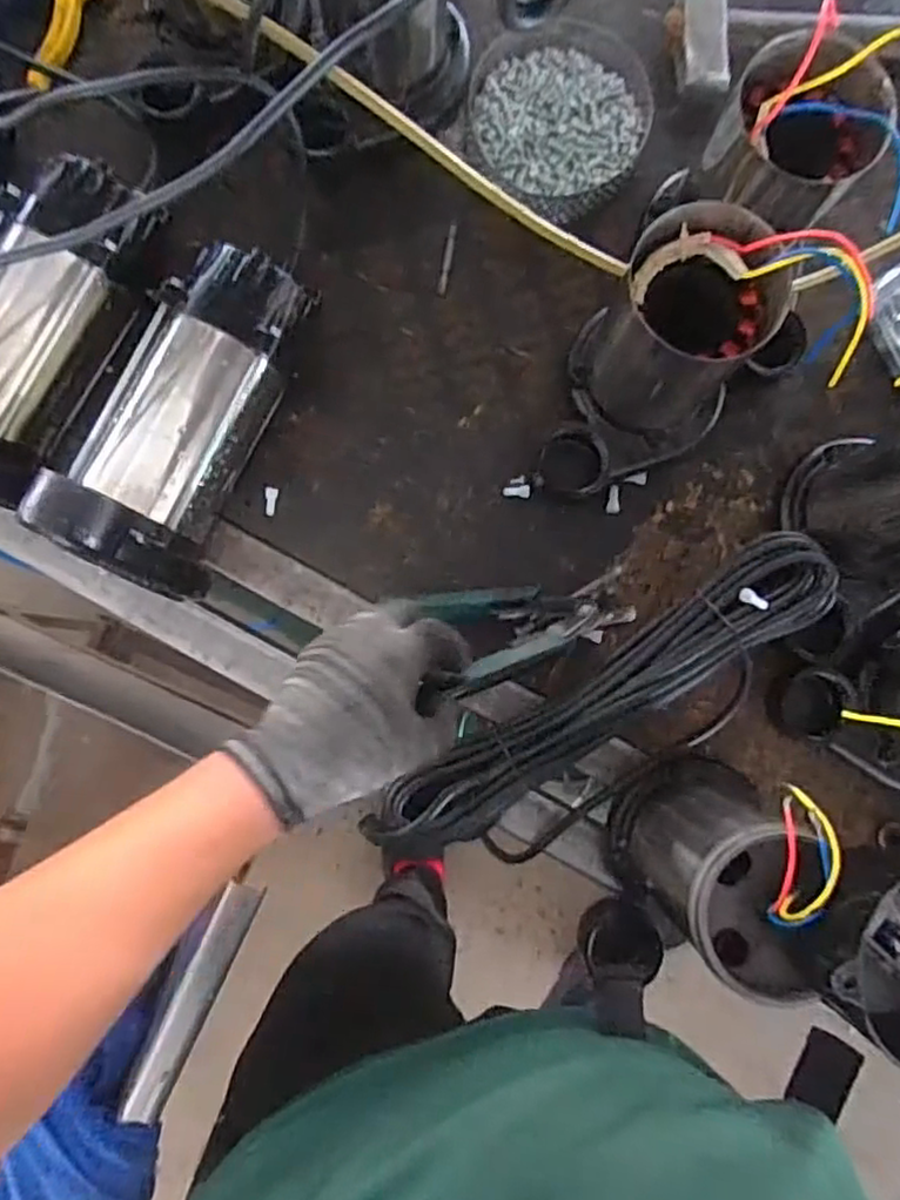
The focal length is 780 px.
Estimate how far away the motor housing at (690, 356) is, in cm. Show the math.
Endpoints: (588, 444), (793, 269)
True size: about 18.2 cm
Size in the image = sqrt((793 - 588)^2 + (444 - 269)^2) = 270 px
Depth = focal length * true size / size in the image = 780 * 18.2 / 270 = 52.6 cm
